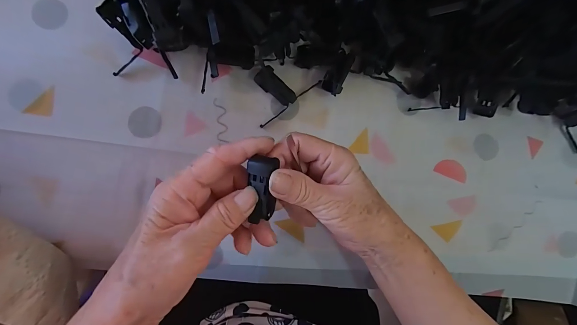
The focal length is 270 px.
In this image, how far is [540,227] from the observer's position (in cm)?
31.0

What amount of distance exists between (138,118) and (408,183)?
0.965ft

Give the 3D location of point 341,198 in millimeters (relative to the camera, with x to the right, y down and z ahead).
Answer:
(38, 26, 197)

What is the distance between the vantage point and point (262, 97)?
29.3cm

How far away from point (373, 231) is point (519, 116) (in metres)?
0.272

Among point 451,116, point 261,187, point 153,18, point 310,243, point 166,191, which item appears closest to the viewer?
point 166,191

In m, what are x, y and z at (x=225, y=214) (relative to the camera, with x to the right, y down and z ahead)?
(-0.042, 0.035, 0.181)

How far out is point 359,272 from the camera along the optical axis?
29.2cm

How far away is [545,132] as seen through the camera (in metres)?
0.335

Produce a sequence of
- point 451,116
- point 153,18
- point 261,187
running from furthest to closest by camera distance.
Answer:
point 451,116
point 153,18
point 261,187

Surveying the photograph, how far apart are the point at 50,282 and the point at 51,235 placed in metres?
0.041

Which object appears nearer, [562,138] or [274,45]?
[274,45]

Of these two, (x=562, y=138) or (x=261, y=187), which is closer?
(x=261, y=187)

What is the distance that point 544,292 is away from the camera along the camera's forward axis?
323 millimetres

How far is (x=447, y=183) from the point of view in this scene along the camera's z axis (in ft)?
1.009

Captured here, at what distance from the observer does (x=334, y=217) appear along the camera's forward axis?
196mm

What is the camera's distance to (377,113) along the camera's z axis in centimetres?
30.4

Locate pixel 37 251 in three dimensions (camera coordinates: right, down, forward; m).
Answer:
(-0.206, 0.073, 0.221)

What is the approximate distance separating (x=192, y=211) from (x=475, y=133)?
0.322 metres

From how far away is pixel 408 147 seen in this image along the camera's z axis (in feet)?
0.999

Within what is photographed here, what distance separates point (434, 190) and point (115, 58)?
1.195ft

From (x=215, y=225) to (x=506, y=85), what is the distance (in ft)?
1.098

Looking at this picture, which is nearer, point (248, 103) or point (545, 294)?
point (248, 103)
